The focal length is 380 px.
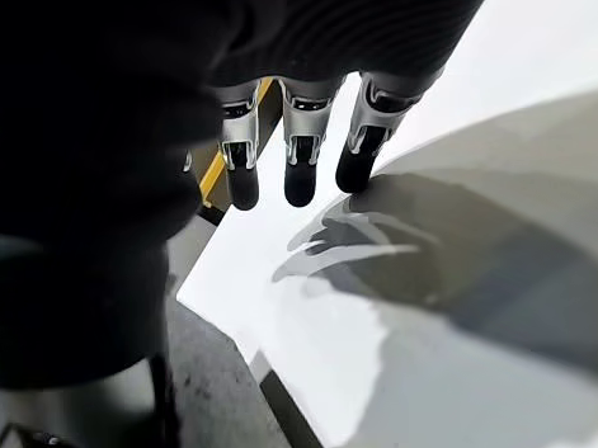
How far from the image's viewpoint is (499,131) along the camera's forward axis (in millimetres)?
90

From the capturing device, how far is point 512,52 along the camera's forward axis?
0.100 m

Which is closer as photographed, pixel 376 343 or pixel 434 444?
pixel 434 444

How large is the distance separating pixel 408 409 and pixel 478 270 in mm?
39

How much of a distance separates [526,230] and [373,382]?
0.049m

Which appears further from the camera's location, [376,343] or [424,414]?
[376,343]

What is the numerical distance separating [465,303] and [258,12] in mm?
78

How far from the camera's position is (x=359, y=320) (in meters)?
0.105

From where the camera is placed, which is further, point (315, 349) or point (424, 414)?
point (315, 349)

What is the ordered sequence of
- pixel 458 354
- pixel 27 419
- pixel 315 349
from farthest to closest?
pixel 315 349
pixel 458 354
pixel 27 419

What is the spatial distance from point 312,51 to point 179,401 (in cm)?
8.2

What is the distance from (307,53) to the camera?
0.084 m

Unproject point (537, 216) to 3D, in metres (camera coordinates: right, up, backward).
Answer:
(0.041, 0.001, -0.070)

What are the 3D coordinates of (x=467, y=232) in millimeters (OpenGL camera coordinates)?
(39, -2, -93)

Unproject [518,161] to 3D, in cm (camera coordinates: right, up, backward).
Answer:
(4.3, 1.2, -8.0)

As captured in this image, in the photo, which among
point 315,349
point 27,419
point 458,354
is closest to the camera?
point 27,419

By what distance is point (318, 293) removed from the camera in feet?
0.463

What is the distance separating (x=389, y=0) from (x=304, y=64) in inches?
0.77

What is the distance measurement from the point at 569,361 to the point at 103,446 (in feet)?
0.256

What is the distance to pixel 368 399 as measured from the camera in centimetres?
9.2

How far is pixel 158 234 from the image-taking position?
0.066 metres

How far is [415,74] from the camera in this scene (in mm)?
101

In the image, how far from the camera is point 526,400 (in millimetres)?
68
